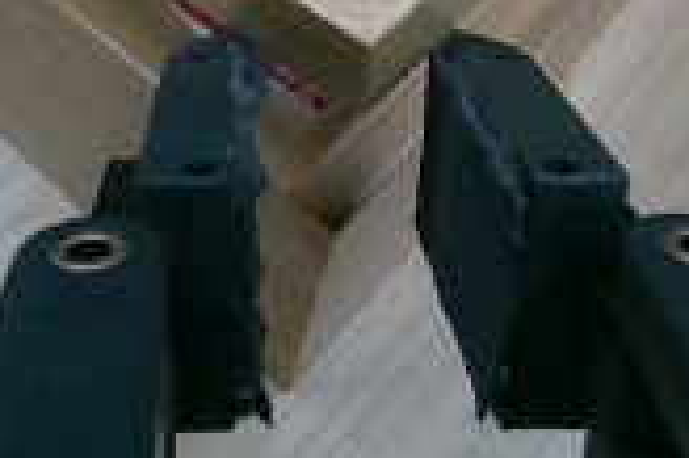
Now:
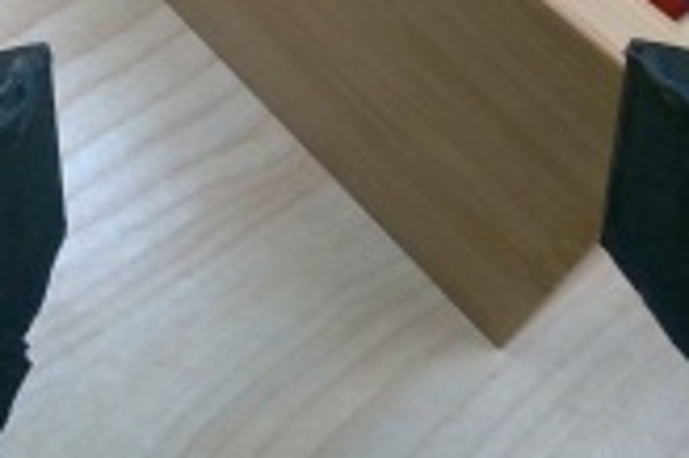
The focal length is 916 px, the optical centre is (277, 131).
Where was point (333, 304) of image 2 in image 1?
hidden
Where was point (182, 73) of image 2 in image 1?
out of view
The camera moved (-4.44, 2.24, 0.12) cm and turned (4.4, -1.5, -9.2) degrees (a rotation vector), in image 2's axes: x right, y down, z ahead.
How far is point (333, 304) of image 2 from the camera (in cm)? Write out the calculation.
Match in image 1: hidden, so can't triangulate
Estimated depth ≈ 17.2 cm
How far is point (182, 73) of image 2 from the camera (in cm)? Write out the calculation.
Match in image 1: out of view, so can't triangulate
Estimated depth ≈ 19.8 cm
